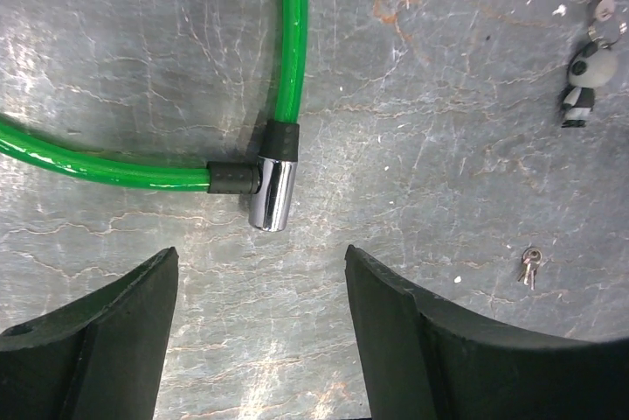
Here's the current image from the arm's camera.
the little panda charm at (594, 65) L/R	right
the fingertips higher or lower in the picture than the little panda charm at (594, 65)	lower
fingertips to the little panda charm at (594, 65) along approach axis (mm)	156
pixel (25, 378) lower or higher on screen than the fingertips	lower
